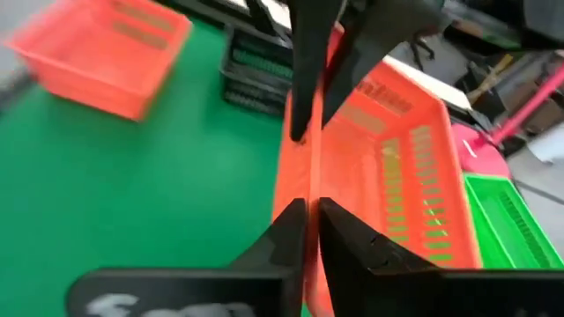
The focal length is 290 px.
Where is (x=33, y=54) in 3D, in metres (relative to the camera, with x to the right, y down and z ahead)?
(-0.201, -0.087, 0.230)

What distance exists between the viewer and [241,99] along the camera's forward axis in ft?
1.19

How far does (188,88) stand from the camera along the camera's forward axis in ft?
1.16

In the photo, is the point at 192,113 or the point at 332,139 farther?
the point at 192,113

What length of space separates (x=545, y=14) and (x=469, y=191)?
313 millimetres

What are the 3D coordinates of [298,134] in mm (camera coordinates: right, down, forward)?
(7, -13, 137)

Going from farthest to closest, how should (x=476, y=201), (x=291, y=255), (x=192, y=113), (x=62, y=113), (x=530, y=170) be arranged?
1. (x=530, y=170)
2. (x=476, y=201)
3. (x=192, y=113)
4. (x=62, y=113)
5. (x=291, y=255)

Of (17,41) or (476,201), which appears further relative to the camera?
(476,201)

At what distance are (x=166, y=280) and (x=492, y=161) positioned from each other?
1.989 feet

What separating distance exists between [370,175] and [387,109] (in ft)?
0.18

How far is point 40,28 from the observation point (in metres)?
0.25

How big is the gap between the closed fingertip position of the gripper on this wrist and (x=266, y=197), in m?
0.21

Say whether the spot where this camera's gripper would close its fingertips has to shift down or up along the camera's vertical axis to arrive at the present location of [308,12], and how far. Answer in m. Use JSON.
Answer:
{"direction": "up", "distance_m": 0.078}

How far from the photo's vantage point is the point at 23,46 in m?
0.23

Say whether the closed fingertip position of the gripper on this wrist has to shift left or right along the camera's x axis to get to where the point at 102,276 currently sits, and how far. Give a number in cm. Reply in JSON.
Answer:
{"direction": "left", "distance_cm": 3.3}

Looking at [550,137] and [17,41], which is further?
[550,137]

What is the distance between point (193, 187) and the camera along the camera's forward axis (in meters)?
0.28

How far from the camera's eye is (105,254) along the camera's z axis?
22.5 cm

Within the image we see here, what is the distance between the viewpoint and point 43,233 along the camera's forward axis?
0.21m

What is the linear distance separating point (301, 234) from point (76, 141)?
27.5cm

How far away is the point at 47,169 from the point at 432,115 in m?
0.32

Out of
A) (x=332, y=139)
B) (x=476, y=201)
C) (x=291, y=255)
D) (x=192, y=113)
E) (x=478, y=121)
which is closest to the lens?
(x=291, y=255)

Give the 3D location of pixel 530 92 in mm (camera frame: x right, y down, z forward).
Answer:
(2364, -662, 2711)

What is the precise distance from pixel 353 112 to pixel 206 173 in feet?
0.53

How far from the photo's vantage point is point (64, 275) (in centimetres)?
20.7

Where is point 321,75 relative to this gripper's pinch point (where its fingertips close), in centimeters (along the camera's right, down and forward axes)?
(0.7, -5.7, 1.9)

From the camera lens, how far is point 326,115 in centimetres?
14.2
